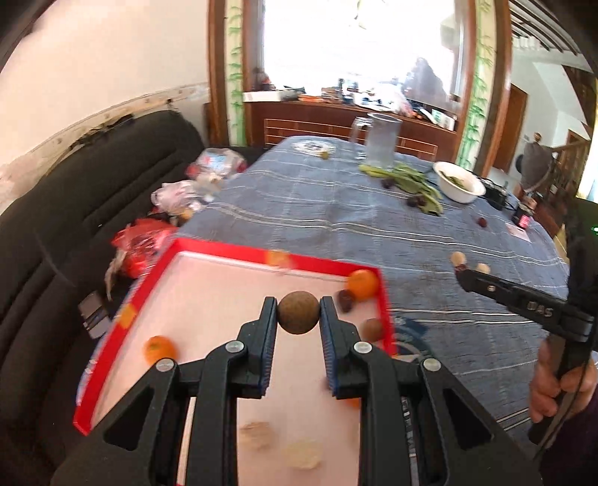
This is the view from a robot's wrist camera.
The z-distance from the camera to point <199, 151> is 112 centimetres.
Looking through the camera, point <258, 423> is about 14 centimetres away.
From where the picture was taken, point <178, 119> is about 96 centimetres away.
The distance between the lens and point <202, 232> is 32 centimetres.
